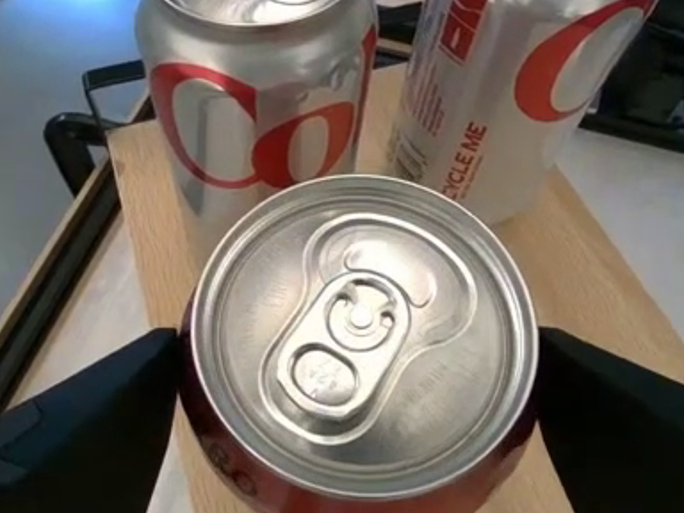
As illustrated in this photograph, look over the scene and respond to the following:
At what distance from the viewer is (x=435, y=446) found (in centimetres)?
8.9

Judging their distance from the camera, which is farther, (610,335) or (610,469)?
(610,335)

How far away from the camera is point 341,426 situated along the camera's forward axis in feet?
0.29

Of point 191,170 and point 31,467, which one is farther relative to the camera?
point 191,170

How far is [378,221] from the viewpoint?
10.6cm

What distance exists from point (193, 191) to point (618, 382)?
0.13 metres

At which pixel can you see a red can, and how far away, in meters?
[362,341], 0.095 meters

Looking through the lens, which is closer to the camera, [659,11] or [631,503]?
[631,503]

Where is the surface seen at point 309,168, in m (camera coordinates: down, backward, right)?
(-0.025, -0.164, -0.010)

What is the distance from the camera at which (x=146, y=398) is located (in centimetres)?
8.8

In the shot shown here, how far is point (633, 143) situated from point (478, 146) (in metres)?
0.35

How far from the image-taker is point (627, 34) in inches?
6.79

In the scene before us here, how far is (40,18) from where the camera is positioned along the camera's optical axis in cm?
174.8

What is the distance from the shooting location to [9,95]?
1.57m

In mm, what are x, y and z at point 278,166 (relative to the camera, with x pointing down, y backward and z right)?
(-25, -158, -18)

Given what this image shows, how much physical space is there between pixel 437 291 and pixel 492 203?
0.14 metres

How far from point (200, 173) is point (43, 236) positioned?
1.36 metres

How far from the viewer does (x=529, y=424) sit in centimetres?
9.6
